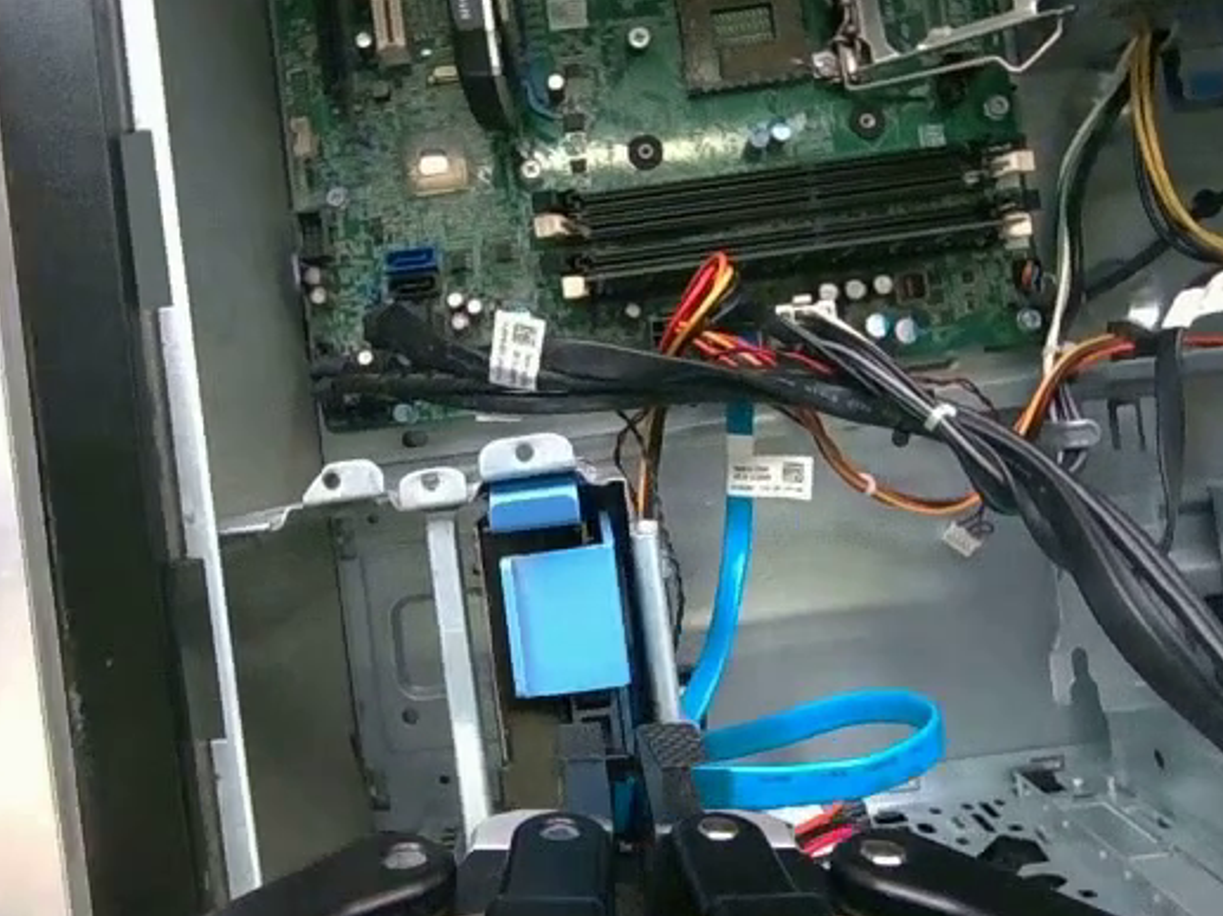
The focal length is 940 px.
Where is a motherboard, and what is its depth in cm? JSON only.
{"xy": [580, 55], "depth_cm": 31.8}
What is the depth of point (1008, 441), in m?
0.245
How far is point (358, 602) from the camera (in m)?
0.327
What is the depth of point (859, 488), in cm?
30.3
